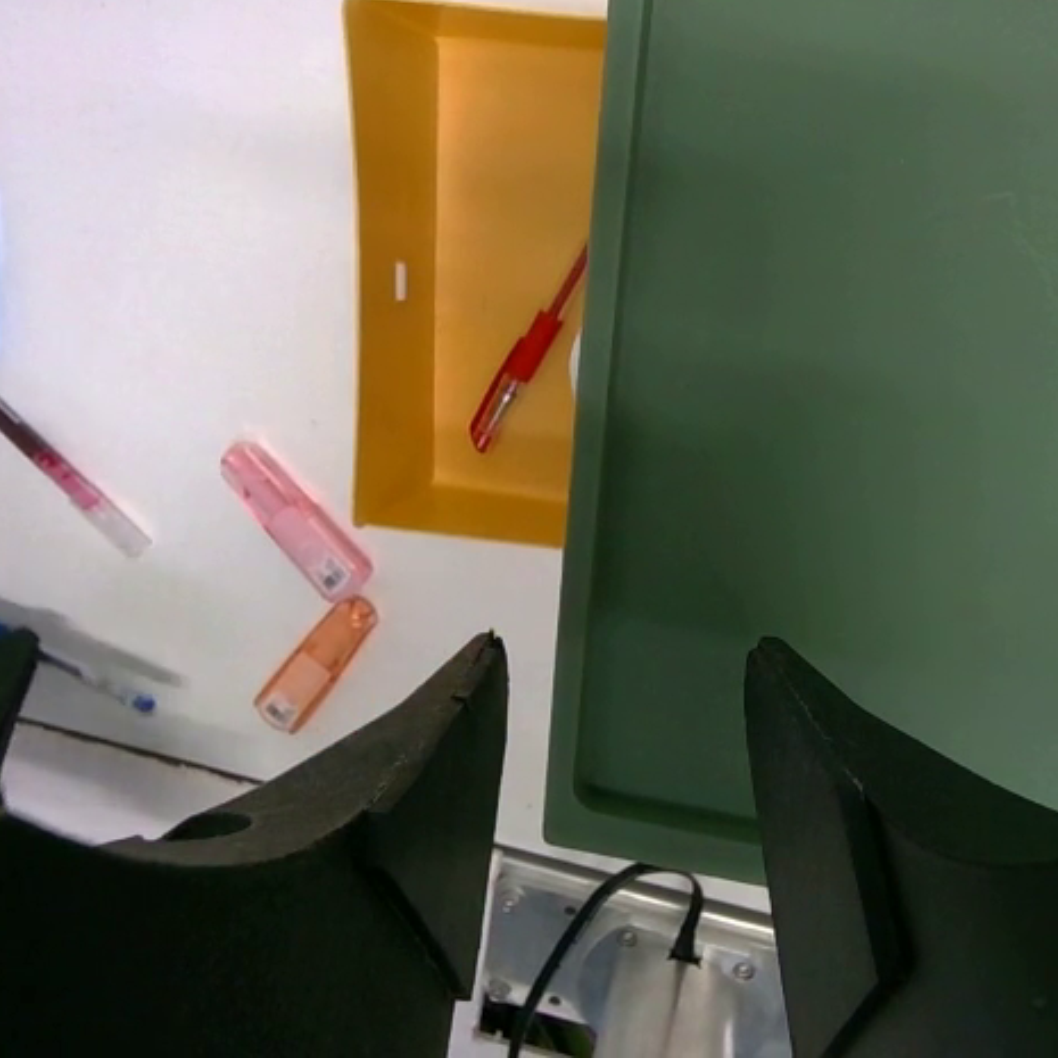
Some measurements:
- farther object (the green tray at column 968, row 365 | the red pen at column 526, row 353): The red pen.
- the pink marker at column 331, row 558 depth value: 16.1 inches.
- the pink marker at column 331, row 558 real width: 1.0 inches.
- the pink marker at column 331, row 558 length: 3.4 inches.
